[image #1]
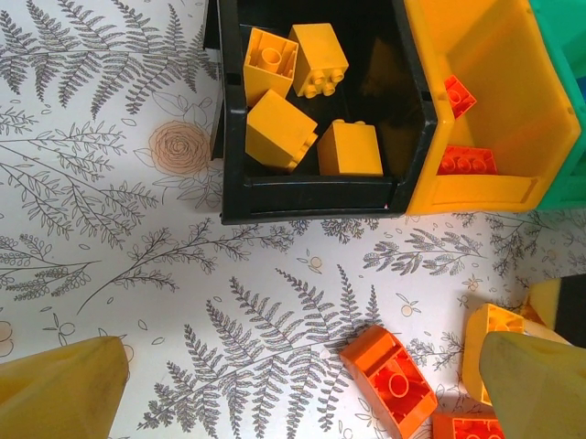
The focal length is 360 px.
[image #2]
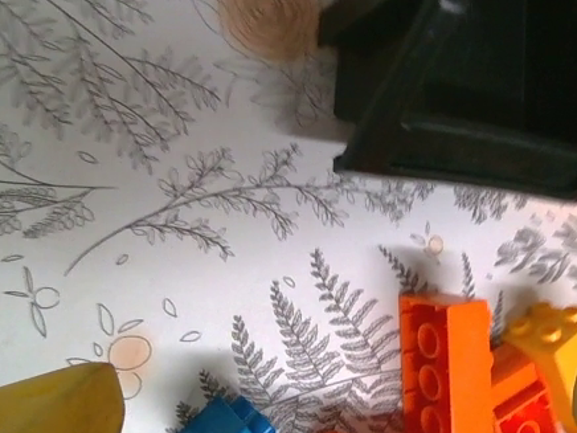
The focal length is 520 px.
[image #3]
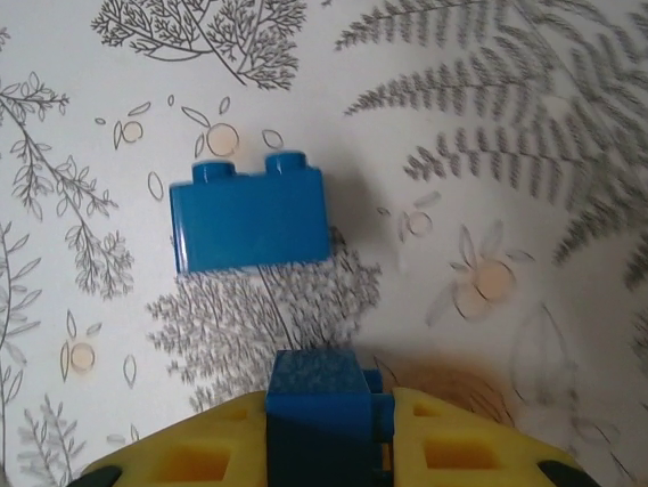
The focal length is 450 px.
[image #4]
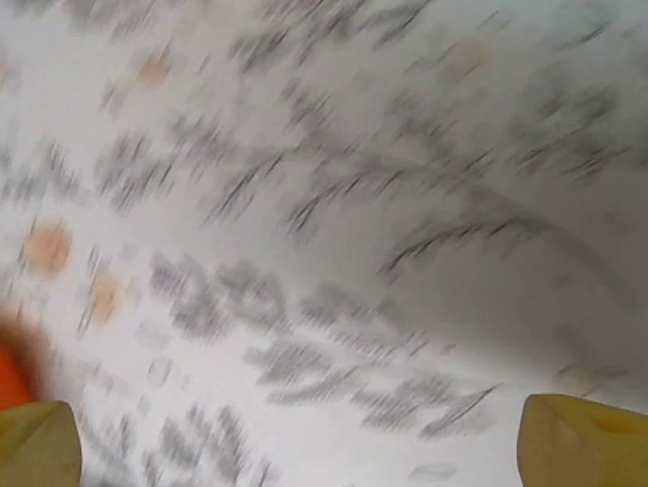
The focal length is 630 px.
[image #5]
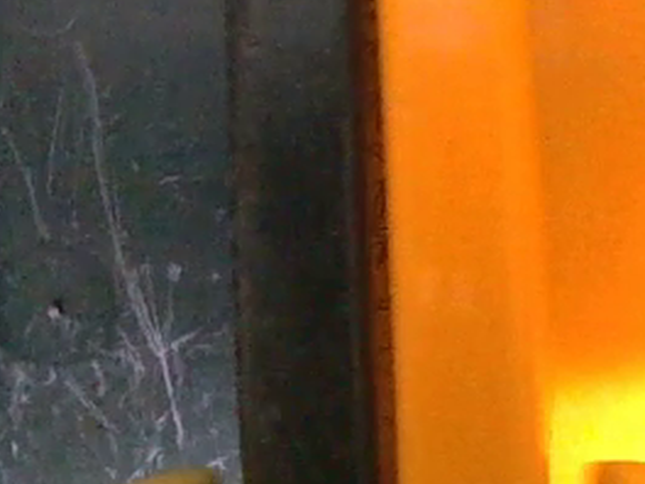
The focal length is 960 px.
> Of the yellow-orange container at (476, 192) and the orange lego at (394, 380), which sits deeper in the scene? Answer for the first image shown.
Looks like the yellow-orange container.
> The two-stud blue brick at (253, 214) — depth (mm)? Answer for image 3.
Approximately 90 millimeters.
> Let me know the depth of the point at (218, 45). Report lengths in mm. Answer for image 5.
Close to 147 millimeters.
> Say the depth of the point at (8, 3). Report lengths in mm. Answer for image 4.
Somewhere near 211 millimeters.
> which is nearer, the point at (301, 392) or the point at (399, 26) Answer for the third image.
That would be the point at (301, 392).
